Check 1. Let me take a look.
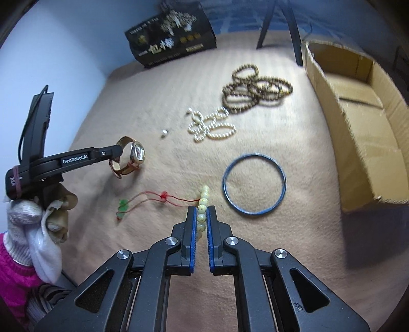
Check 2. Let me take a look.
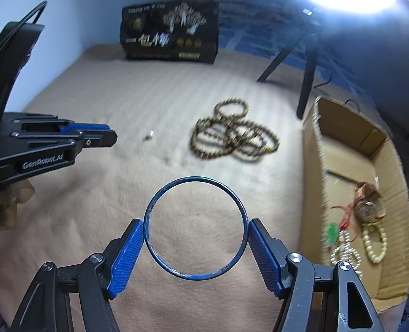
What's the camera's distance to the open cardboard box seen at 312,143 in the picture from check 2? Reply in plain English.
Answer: About 18.1 cm from the camera.
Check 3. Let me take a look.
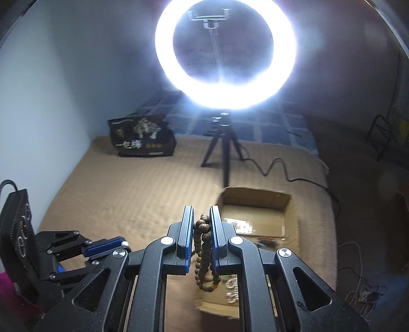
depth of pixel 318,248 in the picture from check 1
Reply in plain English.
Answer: That's 11.3 cm.
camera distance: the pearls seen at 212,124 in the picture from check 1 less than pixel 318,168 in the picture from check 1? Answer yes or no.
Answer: no
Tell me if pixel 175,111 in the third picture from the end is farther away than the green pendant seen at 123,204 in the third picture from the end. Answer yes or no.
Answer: yes
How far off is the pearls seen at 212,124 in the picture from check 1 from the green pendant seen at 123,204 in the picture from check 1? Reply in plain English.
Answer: About 18.0 cm.
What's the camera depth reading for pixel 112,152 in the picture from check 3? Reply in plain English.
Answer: Pixel 112,152 in the picture from check 3 sits about 58.3 cm away.
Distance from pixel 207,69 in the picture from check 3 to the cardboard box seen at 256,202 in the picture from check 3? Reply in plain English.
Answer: About 30.8 cm.
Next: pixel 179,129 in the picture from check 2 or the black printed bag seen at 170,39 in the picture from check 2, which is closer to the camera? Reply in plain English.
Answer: Going with pixel 179,129 in the picture from check 2.
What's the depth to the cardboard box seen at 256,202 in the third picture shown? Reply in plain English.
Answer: It's 35.2 cm away.
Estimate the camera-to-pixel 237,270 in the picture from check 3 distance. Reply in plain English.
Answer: It's 6.5 cm away.
